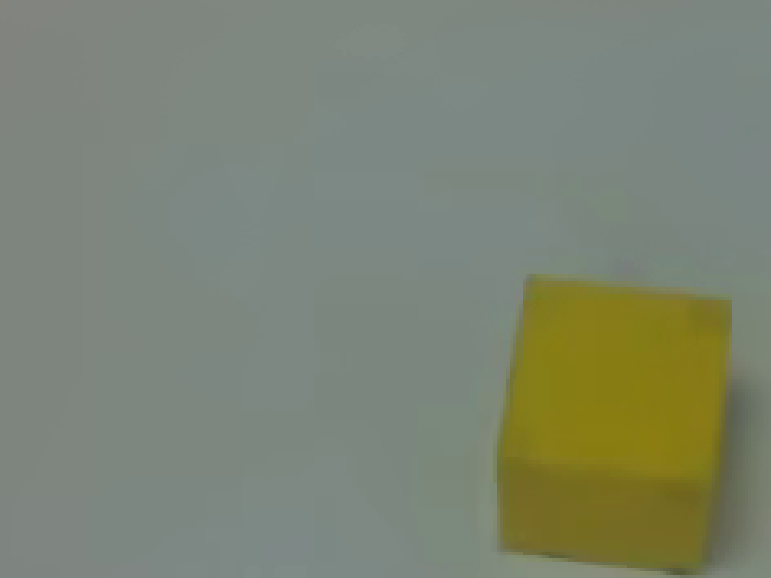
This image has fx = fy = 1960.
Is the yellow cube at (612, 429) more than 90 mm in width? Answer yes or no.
no
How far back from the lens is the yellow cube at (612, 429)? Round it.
about 36 cm
